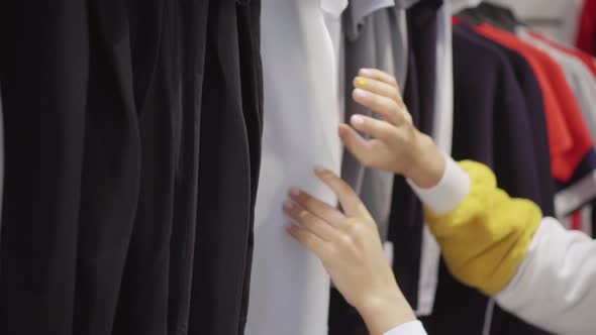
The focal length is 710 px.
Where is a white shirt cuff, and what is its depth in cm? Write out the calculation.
Location: (445, 189)
Edges: (424, 204), (467, 173)
Span in pixels = √((467 − 424)² + (204 − 173)²) = 53 px
True span ≈ 7.0 cm
Distance from the camera = focal length × true span ÷ span in pixels = 710 × 7.0 ÷ 53 = 93.8 cm
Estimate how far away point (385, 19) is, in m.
0.941
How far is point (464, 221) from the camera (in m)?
0.952
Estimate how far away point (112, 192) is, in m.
0.647
